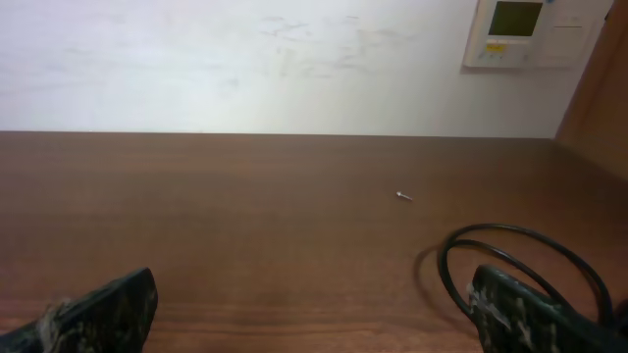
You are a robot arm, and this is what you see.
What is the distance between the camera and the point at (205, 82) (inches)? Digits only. 22.5
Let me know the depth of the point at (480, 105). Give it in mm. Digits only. 627
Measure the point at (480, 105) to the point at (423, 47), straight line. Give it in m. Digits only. 0.174
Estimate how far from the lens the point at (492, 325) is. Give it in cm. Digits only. 8.3
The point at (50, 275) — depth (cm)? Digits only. 30.7
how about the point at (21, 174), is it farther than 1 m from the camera No
